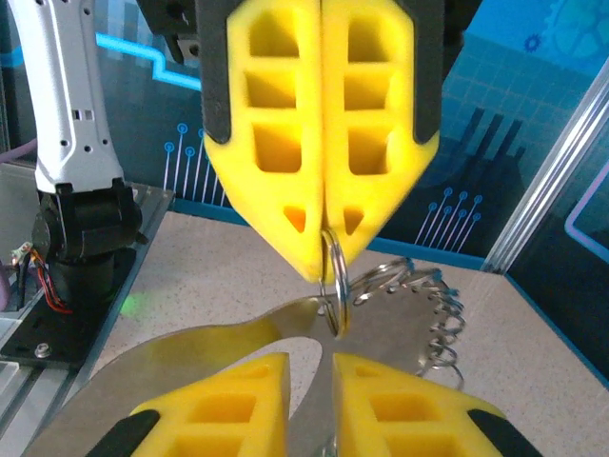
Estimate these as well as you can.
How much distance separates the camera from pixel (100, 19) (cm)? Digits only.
56.4
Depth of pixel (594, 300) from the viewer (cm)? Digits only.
65.2
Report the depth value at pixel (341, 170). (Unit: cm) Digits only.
7.9
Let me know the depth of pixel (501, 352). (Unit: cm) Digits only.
57.0
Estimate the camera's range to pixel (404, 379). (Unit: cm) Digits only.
7.4
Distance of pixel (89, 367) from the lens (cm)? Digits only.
36.0
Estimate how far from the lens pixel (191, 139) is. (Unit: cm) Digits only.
66.9
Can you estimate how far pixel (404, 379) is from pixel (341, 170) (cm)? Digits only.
4.4
